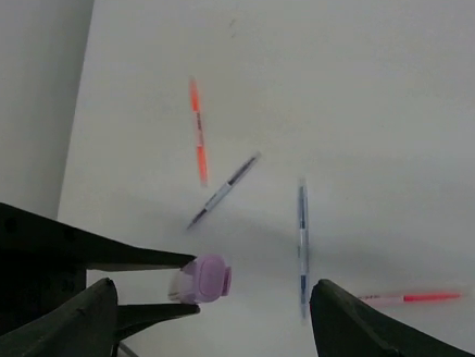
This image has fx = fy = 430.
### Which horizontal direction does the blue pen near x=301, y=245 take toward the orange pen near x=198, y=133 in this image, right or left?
left

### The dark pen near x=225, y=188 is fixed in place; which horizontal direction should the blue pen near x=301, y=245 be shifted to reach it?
left

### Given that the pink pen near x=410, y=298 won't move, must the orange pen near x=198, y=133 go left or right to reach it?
right

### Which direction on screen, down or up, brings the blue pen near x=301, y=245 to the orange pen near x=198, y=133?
up

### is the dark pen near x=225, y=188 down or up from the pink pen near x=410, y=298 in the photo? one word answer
up

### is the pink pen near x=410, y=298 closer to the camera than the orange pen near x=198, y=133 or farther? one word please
closer

